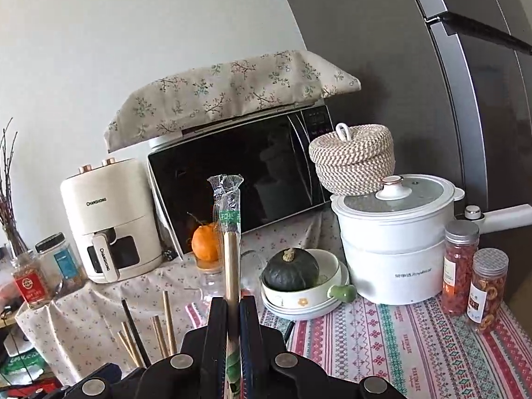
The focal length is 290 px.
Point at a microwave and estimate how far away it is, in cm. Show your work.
Pixel: (265, 147)
Opposite edges: (228, 119), (265, 225)
Size in pixels = √((265 - 228)² + (225 - 119)²) = 112 px
Actual size ≈ 26.0 cm
Depth = focal length · actual size / size in pixels = 290 · 26.0 / 112 = 67.3 cm
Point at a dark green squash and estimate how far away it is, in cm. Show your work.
Pixel: (293, 269)
Opposite edges: (264, 269), (319, 269)
Size in pixels = 319 - 264 = 55 px
Actual size ≈ 9.9 cm
Depth = focal length · actual size / size in pixels = 290 · 9.9 / 55 = 52.2 cm
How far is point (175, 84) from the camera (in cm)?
53.4
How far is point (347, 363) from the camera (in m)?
0.367
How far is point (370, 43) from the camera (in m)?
0.574
